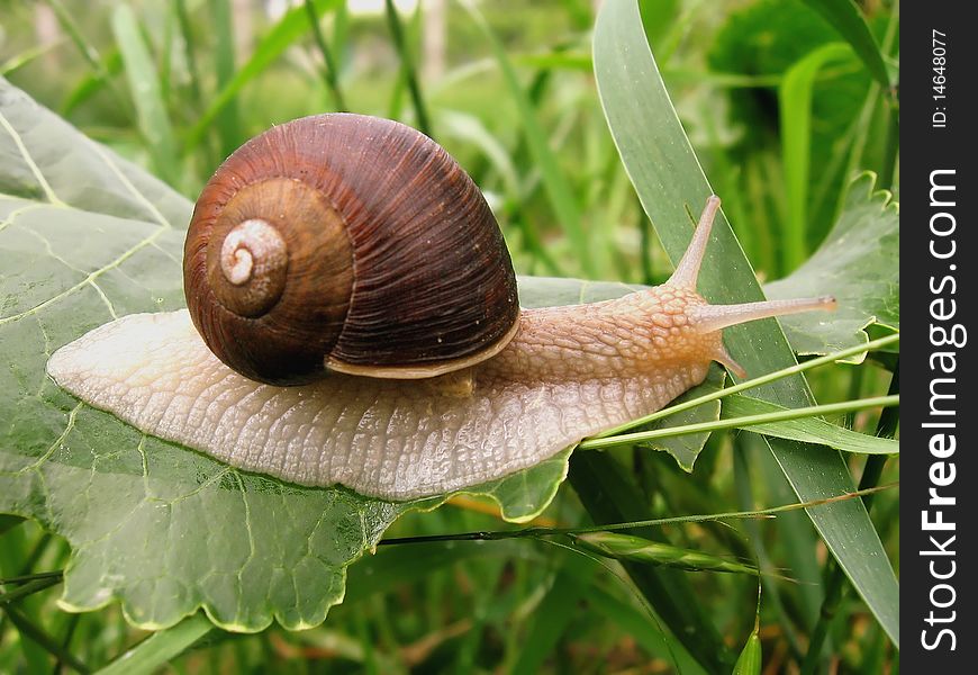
Please report the distance between the lens and the plant stem seen at 633,523. Measure in inches. Format: JSON
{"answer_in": 4.5}

Can you tell how far the surface at 105,396 is from the camera (inches)? Format: JSON
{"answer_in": 5.3}

So how much further back is the surface at 128,198 than the snail shell seen at 347,255, then (inches)? Format: JSON
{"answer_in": 1.1}

Please determine how far apart the snail shell seen at 347,255 and the surface at 105,396 are. Measure in inches. Format: JSON
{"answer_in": 1.3}

distance camera the snail
Measure in inches. Format: JSON
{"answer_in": 5.2}

Camera distance of the blade of grass seen at 749,421 (inches)? Format: JSON
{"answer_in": 4.4}

For this image, determine the depth of the surface at 147,353. Measure in inches. Format: JSON
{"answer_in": 5.6}

Looking at this photo, what's the depth of the surface at 403,230 (inches)? Format: JSON
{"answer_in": 5.1}

